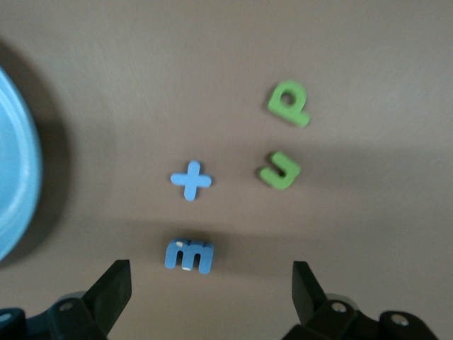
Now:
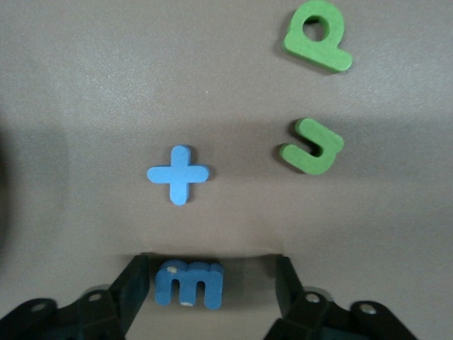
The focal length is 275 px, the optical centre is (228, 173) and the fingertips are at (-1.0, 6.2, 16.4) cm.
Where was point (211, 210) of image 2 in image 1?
[210, 206]
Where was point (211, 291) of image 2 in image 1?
[204, 261]
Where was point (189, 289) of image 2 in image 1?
[189, 258]
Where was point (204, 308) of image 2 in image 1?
[198, 272]
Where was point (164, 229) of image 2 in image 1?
[177, 215]
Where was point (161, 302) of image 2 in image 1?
[169, 266]
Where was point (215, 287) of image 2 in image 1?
[207, 258]
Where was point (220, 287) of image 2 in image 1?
[210, 259]
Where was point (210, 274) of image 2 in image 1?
[204, 249]
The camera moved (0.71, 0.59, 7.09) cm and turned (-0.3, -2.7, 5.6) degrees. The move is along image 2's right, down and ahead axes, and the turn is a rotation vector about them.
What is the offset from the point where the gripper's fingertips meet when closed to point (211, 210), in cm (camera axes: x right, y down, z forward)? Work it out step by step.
Same point in image 1: (210, 206)
Lens distortion: small
With the camera's turn undone = (210, 206) rotated by (0.3, 2.7, -5.6) degrees = (226, 205)
Disparity in x = 226 - 211 = 15 px
Pixels from centre = 226 - 228 = -2 px
Depth = (focal length · move right - pixels from centre · move ahead) / disparity = (275 · 0.71 - (-2) · 7.09) / 15 = (195.25 - (-14.18)) / 15 = 209.43 / 15 = 14.0 cm
Right of the camera = (x - centre x) · depth / focal length = (211 - 228) · 14.0 / 275 = -0.9 cm
Down from the camera = (y - centre y) · depth / focal length = (210 - 173) · 14.0 / 275 = 1.9 cm
From the fingertips = (right, down, depth) - fingertips = (-0.9, 1.9, 14.0) - (-1.0, 6.2, 16.4) = (0.1, -4.3, -2.4) cm
Between the fingers? no
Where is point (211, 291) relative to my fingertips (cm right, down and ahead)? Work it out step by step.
Same point in image 1: (204, 261)
Lens distortion: small
With the camera's turn undone = (204, 261) rotated by (0.3, 2.7, -5.6) degrees = (226, 261)
Disparity in y = 261 - 291 = -30 px
Pixels from centre = 261 - 173 = 88 px
Depth = (focal length · move down - pixels from centre · move ahead) / disparity = (275 · 0.59 - 88 · 7.09) / (-30) = (162.25 - 623.92) / (-30) = -461.67 / (-30) = 15.4 cm
Right of the camera = (x - centre x) · depth / focal length = (211 - 228) · 15.4 / 275 = -1.0 cm
Down from the camera = (y - centre y) · depth / focal length = (291 - 173) · 15.4 / 275 = 6.6 cm
From the fingertips = (right, down, depth) - fingertips = (-1.0, 6.6, 15.4) - (-1.0, 6.2, 16.4) = (0.0, 0.4, -1.0) cm
Between the fingers? yes
